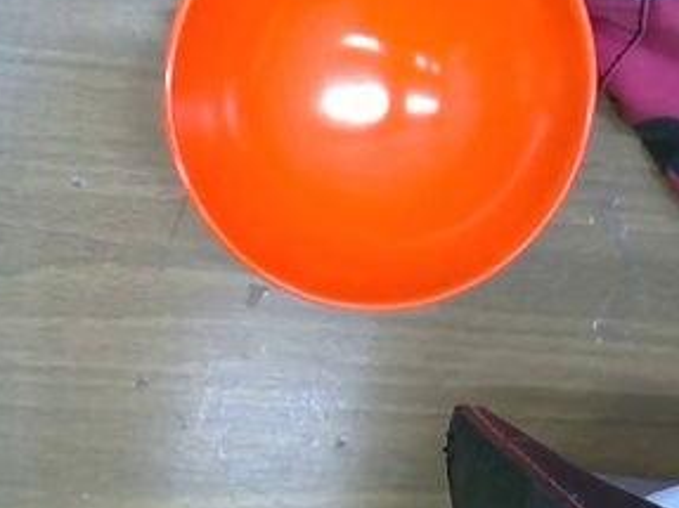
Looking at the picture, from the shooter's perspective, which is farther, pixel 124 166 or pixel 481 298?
pixel 481 298

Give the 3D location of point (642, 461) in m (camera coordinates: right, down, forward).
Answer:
(0.106, 0.074, 0.339)

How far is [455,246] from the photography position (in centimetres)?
26.1

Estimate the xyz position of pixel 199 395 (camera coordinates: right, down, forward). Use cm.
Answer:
(-4.6, 4.7, 30.3)

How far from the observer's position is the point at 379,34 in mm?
264

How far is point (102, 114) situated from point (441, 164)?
103 millimetres

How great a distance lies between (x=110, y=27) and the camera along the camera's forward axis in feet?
0.916

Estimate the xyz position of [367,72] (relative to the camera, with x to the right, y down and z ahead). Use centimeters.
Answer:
(0.7, -5.1, 26.7)

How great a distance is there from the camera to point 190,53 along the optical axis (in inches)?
9.30

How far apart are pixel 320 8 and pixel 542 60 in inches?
2.41

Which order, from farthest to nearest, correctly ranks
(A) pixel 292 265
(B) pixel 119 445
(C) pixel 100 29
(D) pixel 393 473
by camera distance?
(D) pixel 393 473 > (B) pixel 119 445 > (C) pixel 100 29 > (A) pixel 292 265

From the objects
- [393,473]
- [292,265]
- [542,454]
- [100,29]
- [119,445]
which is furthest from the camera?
[393,473]

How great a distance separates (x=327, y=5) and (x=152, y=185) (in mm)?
78

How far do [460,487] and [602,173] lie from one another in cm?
19.9

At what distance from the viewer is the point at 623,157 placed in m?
0.318

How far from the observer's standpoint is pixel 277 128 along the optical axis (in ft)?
0.864

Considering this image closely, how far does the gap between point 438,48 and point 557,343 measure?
0.116m

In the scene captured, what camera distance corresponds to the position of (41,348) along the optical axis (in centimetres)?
29.0

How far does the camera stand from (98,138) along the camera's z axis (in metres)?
0.283

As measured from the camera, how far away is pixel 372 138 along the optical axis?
27.0 cm

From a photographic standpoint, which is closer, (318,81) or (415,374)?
(318,81)

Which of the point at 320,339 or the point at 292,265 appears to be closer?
the point at 292,265

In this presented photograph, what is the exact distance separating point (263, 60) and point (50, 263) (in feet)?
0.309
